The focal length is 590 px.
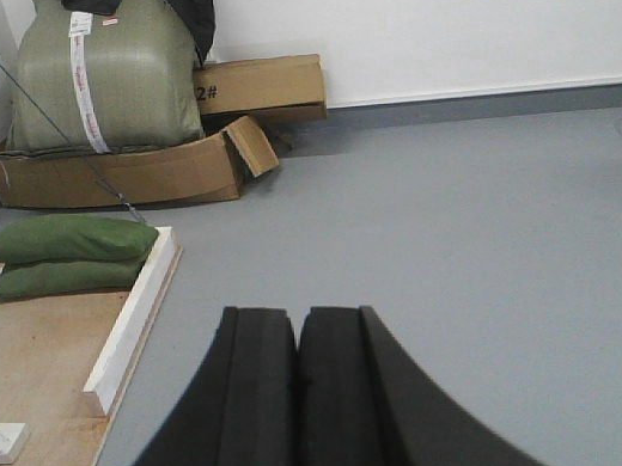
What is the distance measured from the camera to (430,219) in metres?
1.854

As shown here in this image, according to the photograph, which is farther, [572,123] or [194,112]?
[572,123]

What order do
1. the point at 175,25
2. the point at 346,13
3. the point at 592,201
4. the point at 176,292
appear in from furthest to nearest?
1. the point at 346,13
2. the point at 175,25
3. the point at 592,201
4. the point at 176,292

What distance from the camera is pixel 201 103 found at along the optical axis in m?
2.164

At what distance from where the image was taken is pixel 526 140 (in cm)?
225.0

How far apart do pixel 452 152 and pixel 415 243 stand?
2.074 ft

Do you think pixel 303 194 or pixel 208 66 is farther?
pixel 208 66

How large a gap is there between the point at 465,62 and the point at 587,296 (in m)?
1.202

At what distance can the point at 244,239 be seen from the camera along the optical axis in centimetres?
186.9

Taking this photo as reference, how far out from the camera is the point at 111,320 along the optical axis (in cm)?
156.5

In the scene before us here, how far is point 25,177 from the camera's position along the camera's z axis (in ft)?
6.722

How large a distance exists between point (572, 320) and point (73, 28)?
1727mm

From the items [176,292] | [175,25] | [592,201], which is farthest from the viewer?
[175,25]

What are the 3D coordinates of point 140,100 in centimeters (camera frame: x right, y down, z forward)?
(-54.7, -42.5, 187.7)

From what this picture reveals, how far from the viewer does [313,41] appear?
2.324 meters

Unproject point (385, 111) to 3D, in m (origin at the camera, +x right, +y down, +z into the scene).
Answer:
(0.314, -0.509, 2.465)

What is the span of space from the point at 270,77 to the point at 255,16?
318 mm

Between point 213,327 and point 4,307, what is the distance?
0.626 metres

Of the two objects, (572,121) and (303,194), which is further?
(572,121)

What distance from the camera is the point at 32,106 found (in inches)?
73.98

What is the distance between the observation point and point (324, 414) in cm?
10.5

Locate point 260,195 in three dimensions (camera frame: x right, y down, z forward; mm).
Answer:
(-182, -135, 2117)

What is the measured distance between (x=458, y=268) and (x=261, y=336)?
5.114 ft
